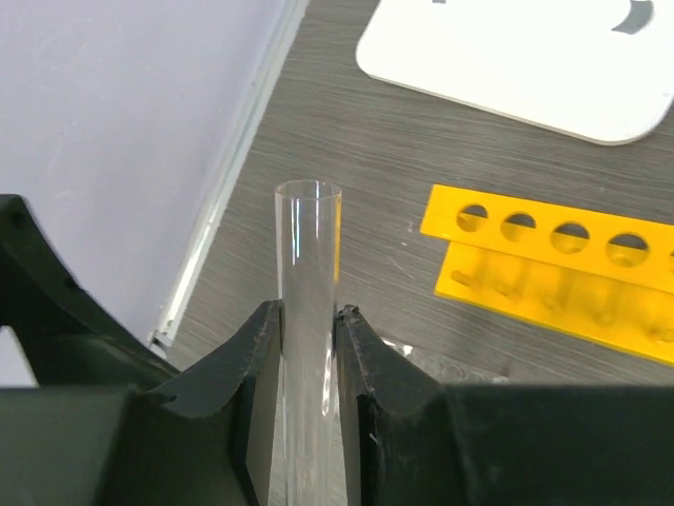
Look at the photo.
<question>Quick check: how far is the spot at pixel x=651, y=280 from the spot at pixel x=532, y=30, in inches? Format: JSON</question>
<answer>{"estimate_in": 10.5}</answer>
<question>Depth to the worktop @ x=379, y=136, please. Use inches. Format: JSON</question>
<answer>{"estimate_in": 19.0}</answer>
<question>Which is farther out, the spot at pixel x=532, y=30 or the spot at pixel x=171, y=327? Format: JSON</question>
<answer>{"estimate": "spot at pixel x=171, y=327"}</answer>
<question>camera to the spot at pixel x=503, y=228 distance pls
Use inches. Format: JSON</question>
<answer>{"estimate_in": 12.6}</answer>
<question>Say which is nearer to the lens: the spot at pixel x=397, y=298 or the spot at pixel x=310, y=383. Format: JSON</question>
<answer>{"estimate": "spot at pixel x=310, y=383"}</answer>
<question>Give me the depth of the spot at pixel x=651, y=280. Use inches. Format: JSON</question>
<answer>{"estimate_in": 10.7}</answer>
